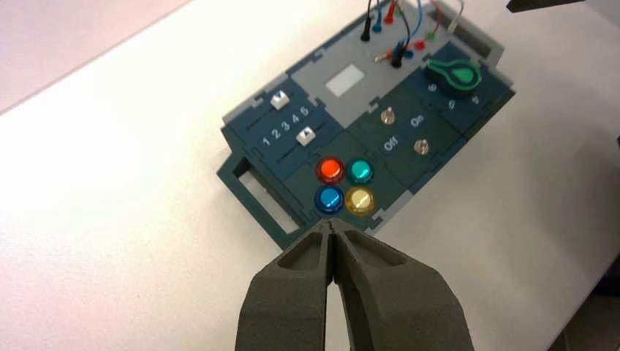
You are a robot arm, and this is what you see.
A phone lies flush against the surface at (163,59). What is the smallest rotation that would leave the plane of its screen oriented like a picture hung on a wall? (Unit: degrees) Approx. 90°.
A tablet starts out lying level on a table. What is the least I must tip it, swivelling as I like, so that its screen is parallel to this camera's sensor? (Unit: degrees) Approx. 19°.
